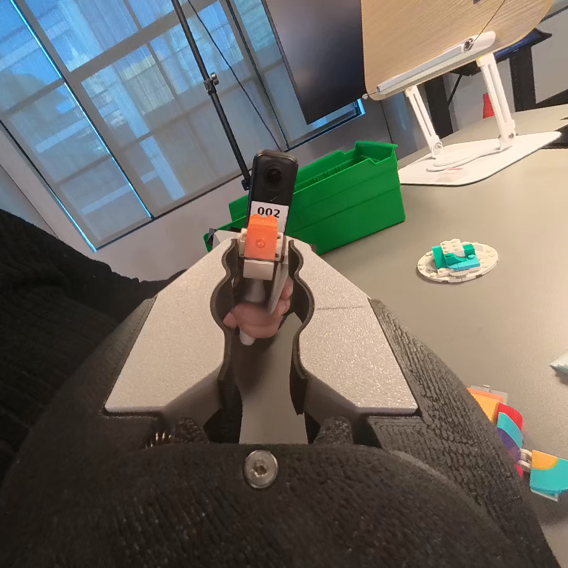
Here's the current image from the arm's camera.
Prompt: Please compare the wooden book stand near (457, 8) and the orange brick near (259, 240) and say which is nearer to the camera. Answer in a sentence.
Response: Between the wooden book stand near (457, 8) and the orange brick near (259, 240), the lens is nearest to the orange brick.

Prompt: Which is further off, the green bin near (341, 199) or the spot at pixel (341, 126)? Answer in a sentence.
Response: Of the pair the green bin near (341, 199) and the spot at pixel (341, 126), the one farther out is the spot at pixel (341, 126).

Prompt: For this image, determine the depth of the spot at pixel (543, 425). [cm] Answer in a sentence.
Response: Along the camera's viewing axis, the spot at pixel (543, 425) is 15.7 cm out.

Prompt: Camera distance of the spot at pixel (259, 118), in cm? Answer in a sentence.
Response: The distance from the camera to the spot at pixel (259, 118) is 257.5 cm.

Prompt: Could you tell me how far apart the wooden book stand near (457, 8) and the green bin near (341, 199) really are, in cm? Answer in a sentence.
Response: The vector from the wooden book stand near (457, 8) to the green bin near (341, 199) has a length of 29.5 cm.

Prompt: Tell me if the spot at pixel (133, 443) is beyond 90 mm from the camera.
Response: no

